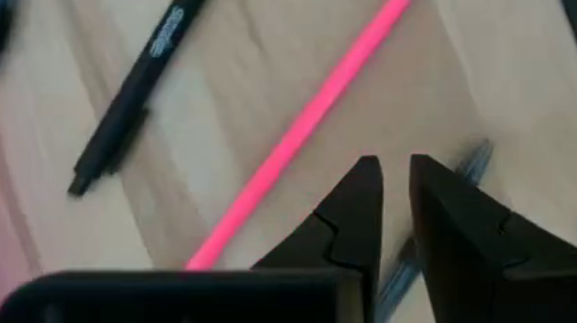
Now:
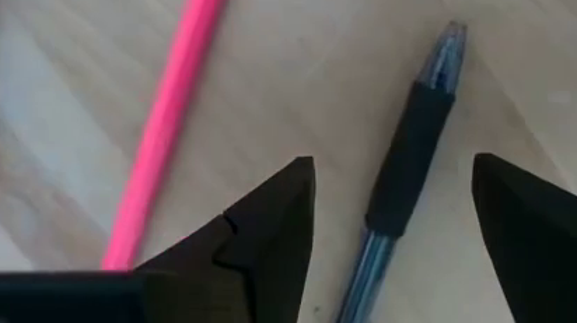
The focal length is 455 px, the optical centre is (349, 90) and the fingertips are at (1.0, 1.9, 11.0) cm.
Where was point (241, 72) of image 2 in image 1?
[340, 140]
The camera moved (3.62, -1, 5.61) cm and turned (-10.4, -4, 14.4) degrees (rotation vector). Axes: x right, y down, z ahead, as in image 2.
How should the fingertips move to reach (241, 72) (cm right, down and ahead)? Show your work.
Match in image 1: (340, 140)
Lens distortion: small
Corrected for the turn = (340, 140) rotated by (10.4, 4, -14.4) degrees = (374, 55)
Disparity in x = 374 - 241 = 133 px
Pixels from centre = 374 - 349 = 25 px
Depth = (focal length × move right - pixels from centre × move ahead) / disparity = (455 × 3.62 - 25 × 5.61) / 133 = (1647.1 - 140.25) / 133 = 1506.85 / 133 = 11.3 cm
Right of the camera = (x - centre x) × depth / focal length = (241 - 349) × 11.3 / 455 = -2.7 cm
Down from the camera = (y - centre y) × depth / focal length = (72 - 90) × 11.3 / 455 = -0.4 cm
Offset = (right, down, depth) - fingertips = (-2.7, -0.4, 11.3) - (1.0, 1.9, 11.0) = (-3.7, -2.3, 0.3) cm
Is that point where the fingertips would close? no
